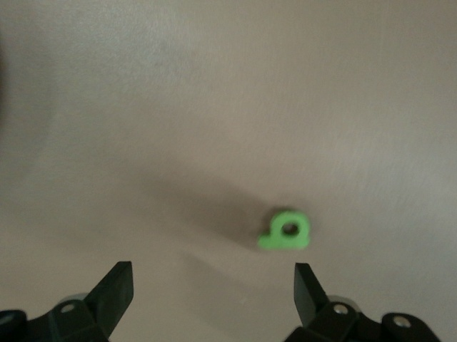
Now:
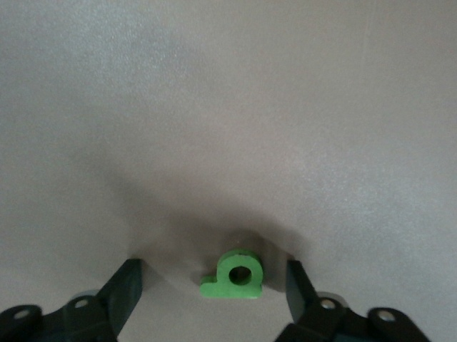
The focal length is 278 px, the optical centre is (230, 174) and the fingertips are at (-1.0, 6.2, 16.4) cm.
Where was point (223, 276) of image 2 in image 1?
[276, 231]
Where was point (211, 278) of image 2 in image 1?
[266, 234]
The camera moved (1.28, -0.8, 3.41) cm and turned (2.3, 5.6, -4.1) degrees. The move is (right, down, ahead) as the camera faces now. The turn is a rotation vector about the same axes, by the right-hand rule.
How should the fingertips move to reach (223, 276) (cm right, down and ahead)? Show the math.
Match in image 1: (276, 231)
Lens distortion: small
With the camera's turn undone = (276, 231) rotated by (-2.3, -5.6, 4.1) degrees = (244, 244)
Parallax in y = 244 - 276 = -32 px
Pixels from centre = 244 - 174 = 70 px
Depth = (focal length * move down - pixels from centre * move ahead) / parallax = (278 * (-0.8) - 70 * 3.41) / (-32) = (-222.4 - 238.7) / (-32) = -461.1 / (-32) = 14.4 cm
Right of the camera = (x - centre x) * depth / focal length = (223 - 230) * 14.4 / 278 = -0.4 cm
Down from the camera = (y - centre y) * depth / focal length = (276 - 174) * 14.4 / 278 = 5.3 cm
Offset = (right, down, depth) - fingertips = (-0.4, 5.3, 14.4) - (-1.0, 6.2, 16.4) = (0.6, -0.9, -2.0) cm
Between the fingers? maybe
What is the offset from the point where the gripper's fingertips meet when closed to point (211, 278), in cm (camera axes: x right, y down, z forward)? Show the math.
Match in image 1: (266, 234)
Lens distortion: small
With the camera's turn undone = (266, 234) rotated by (-2.3, -5.6, 4.1) degrees = (234, 247)
Parallax in y = 247 - 278 = -31 px
Pixels from centre = 247 - 174 = 73 px
Depth = (focal length * move down - pixels from centre * move ahead) / parallax = (278 * (-0.8) - 73 * 3.41) / (-31) = (-222.4 - 248.93) / (-31) = -471.33 / (-31) = 15.2 cm
Right of the camera = (x - centre x) * depth / focal length = (211 - 230) * 15.2 / 278 = -1.0 cm
Down from the camera = (y - centre y) * depth / focal length = (278 - 174) * 15.2 / 278 = 5.7 cm
Offset = (right, down, depth) - fingertips = (-1.0, 5.7, 15.2) - (-1.0, 6.2, 16.4) = (0.0, -0.5, -1.2) cm
Between the fingers? yes
